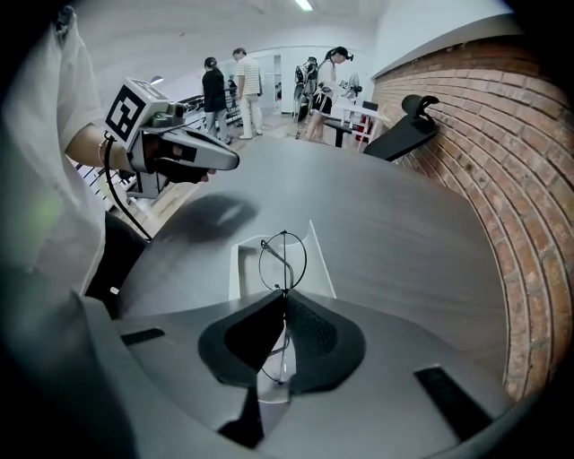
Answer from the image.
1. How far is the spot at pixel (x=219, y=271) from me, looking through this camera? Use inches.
6.6 inches
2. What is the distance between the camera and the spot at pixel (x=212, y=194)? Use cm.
25.5 centimeters
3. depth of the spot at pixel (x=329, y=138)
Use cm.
232.3 centimeters
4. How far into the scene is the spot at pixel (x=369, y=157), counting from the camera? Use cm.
35.6 centimeters
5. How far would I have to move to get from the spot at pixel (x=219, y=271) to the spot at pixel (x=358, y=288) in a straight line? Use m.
0.183 meters
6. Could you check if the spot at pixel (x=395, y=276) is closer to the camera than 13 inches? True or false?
true
